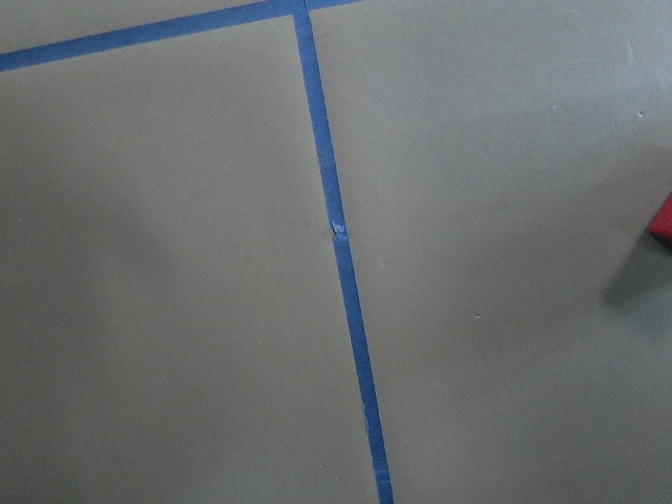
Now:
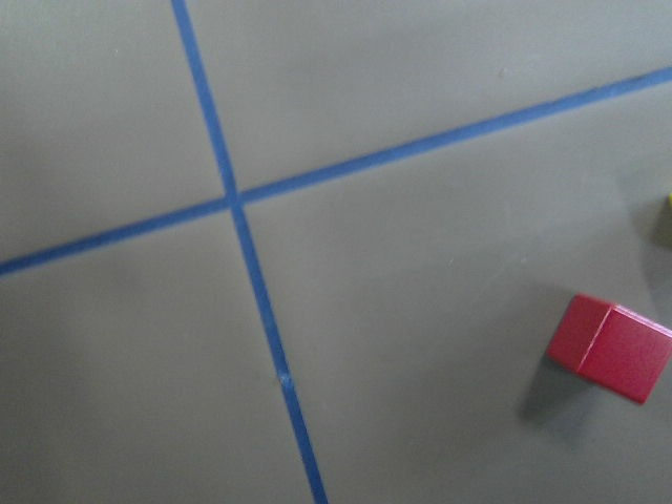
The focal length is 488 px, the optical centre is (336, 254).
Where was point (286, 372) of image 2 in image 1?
[341, 222]
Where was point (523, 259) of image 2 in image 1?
[639, 114]
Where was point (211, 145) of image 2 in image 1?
out of view
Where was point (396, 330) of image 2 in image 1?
[477, 184]
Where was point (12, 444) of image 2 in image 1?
[9, 278]
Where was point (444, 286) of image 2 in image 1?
[542, 136]
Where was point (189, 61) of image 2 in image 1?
out of view
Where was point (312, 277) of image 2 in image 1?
[385, 110]
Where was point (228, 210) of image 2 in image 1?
[290, 14]
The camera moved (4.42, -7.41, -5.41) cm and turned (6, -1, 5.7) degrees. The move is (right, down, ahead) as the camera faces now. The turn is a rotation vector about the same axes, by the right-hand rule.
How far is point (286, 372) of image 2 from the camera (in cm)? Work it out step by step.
Same point in image 1: (341, 222)
Lens distortion: small
Corrected for the turn = (341, 222) rotated by (-6, 1, -5.7) degrees = (349, 272)
Parallax in y = 272 - 372 = -100 px
Pixels from centre = 272 - 254 = 18 px
Depth = (focal length × move down - pixels from centre × move ahead) / parallax = (488 × (-7.41) - 18 × (-5.41)) / (-100) = (-3616.08 - (-97.38)) / (-100) = -3518.7 / (-100) = 35.2 cm
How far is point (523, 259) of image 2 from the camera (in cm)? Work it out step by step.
Same point in image 1: (639, 114)
Lens distortion: small
Corrected for the turn = (639, 114) rotated by (-6, 1, -5.7) degrees = (630, 138)
Parallax in y = 138 - 259 = -121 px
Pixels from centre = 138 - 254 = -116 px
Depth = (focal length × move down - pixels from centre × move ahead) / parallax = (488 × (-7.41) - (-116) × (-5.41)) / (-121) = (-3616.08 - 627.56) / (-121) = -4243.64 / (-121) = 35.1 cm
